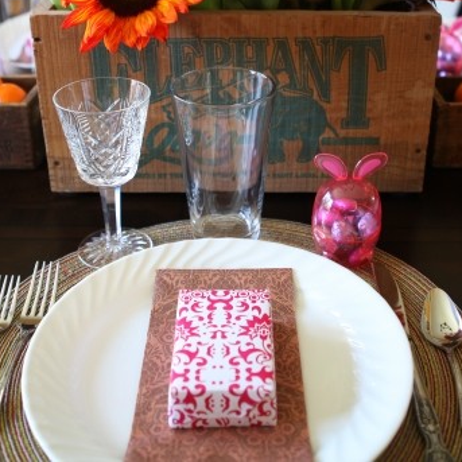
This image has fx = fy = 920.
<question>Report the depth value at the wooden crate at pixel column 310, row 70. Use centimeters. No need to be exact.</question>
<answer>About 100 cm</answer>
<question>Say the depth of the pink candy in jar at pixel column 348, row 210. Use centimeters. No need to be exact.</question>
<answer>About 90 cm</answer>
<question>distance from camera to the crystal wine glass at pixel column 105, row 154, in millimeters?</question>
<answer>About 908 mm</answer>
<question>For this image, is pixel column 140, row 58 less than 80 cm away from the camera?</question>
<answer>No</answer>
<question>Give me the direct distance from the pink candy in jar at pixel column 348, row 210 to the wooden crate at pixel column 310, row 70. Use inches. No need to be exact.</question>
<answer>About 7 in</answer>
